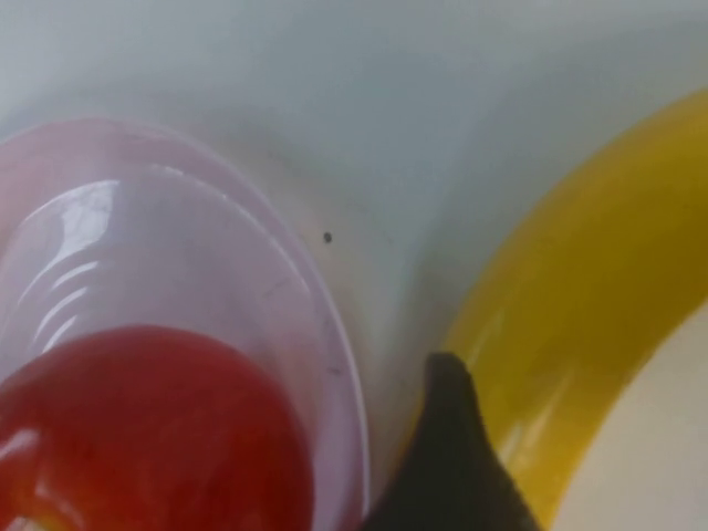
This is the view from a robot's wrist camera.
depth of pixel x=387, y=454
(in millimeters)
196 mm
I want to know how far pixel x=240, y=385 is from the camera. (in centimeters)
20.0 cm
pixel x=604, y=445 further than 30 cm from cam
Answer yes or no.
No
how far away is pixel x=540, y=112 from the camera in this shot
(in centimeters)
18.2 cm
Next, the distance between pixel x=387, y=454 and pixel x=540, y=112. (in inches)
4.1 in
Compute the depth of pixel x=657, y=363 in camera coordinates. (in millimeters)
164 mm
